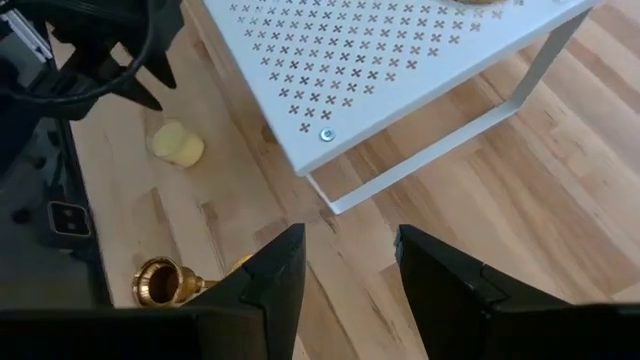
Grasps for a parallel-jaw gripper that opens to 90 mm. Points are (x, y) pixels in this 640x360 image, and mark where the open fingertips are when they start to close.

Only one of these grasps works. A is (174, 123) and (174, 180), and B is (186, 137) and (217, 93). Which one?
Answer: A

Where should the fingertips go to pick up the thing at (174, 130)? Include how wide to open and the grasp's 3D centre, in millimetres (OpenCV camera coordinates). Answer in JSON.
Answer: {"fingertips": [[166, 171], [199, 126]], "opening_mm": 69, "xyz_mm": [-176, -40, 402]}

